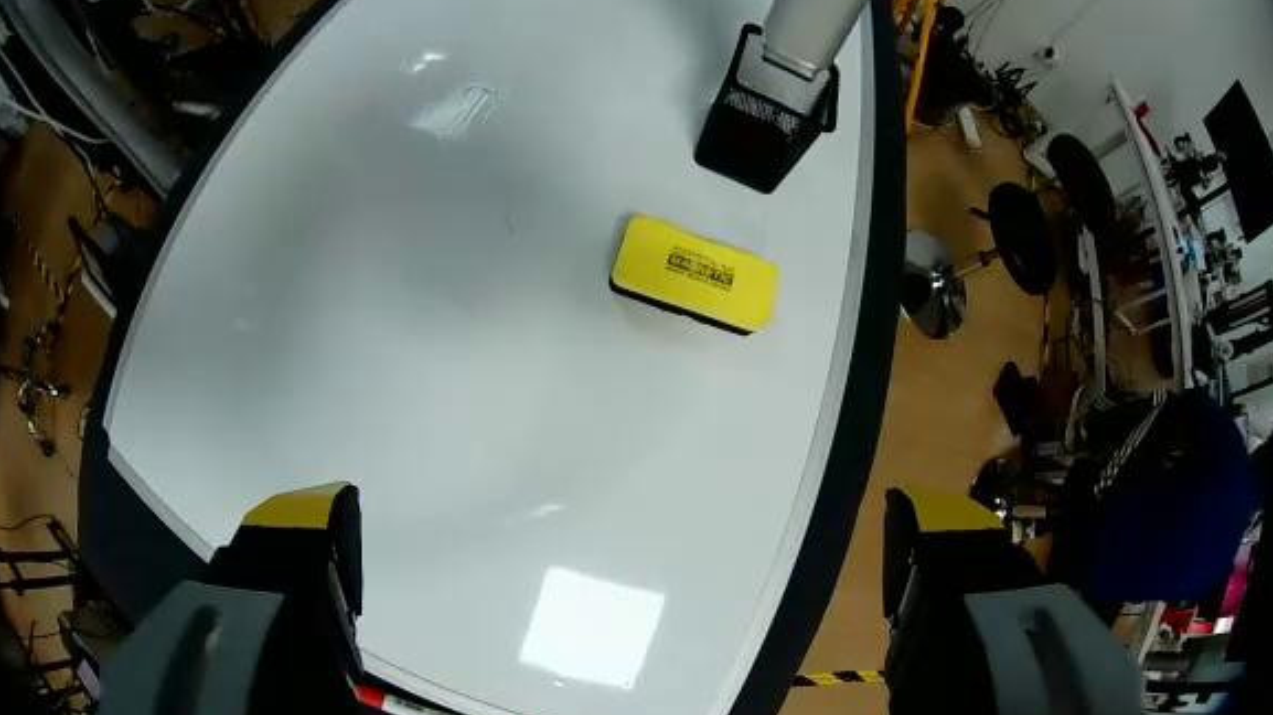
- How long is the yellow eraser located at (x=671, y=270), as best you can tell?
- about 4.2 inches
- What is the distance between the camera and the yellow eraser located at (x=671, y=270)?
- about 11.8 inches
